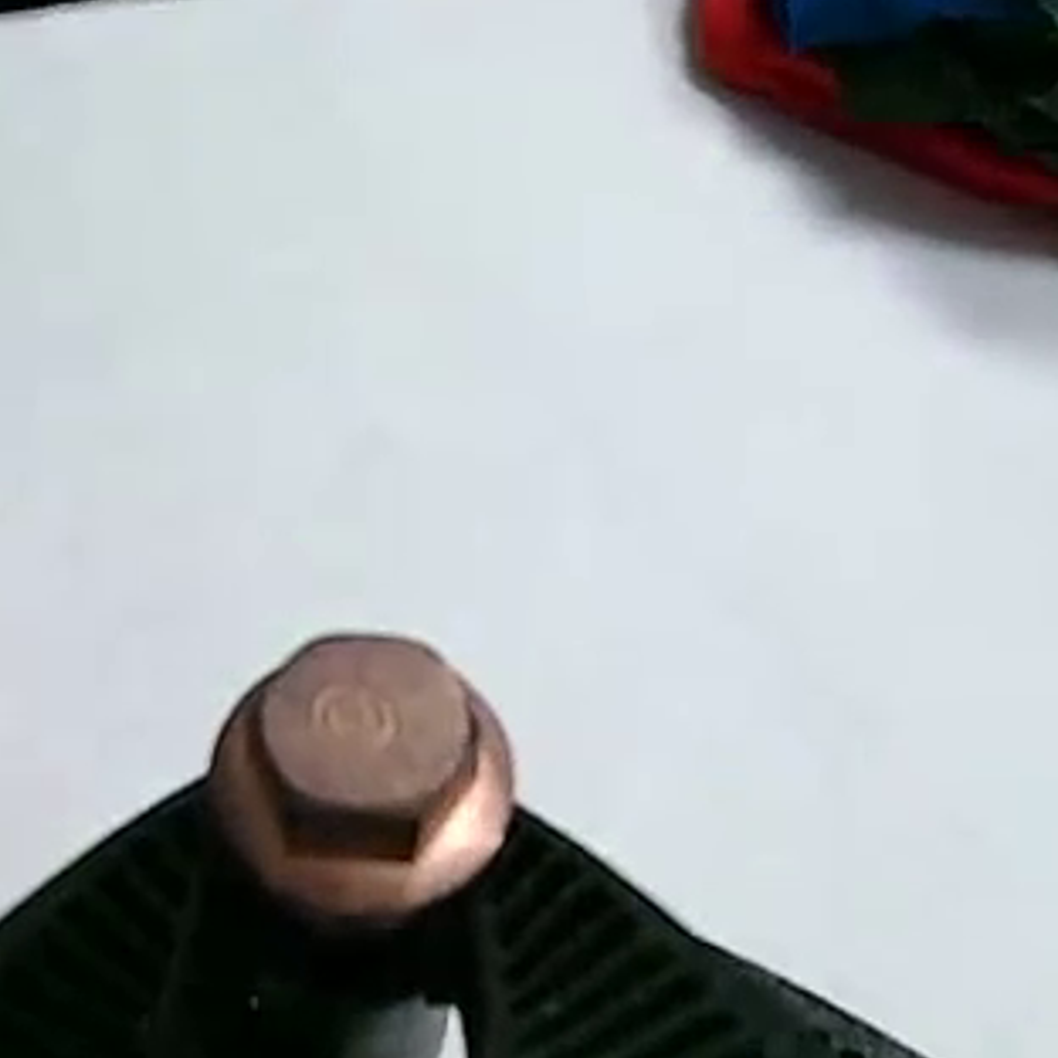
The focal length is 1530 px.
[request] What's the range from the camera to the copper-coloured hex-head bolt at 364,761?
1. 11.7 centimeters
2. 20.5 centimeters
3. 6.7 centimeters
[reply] 1
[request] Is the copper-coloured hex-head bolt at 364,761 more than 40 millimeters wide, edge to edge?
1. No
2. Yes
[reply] 1
